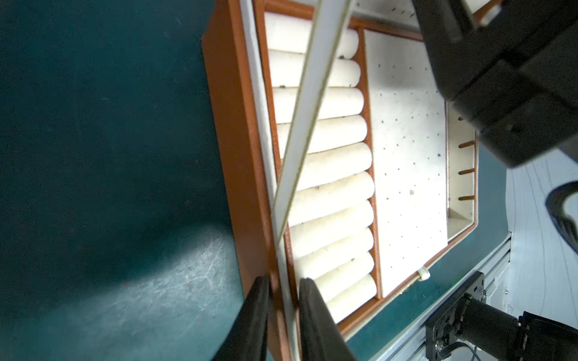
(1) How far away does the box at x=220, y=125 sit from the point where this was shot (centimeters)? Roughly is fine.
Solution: 11 cm
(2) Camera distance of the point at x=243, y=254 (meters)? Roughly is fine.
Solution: 0.12 m
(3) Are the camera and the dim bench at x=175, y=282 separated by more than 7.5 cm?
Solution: Yes
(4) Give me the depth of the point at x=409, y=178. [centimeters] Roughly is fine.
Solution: 15 cm
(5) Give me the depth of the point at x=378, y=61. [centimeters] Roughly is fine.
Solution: 13 cm
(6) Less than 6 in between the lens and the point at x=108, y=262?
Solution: Yes
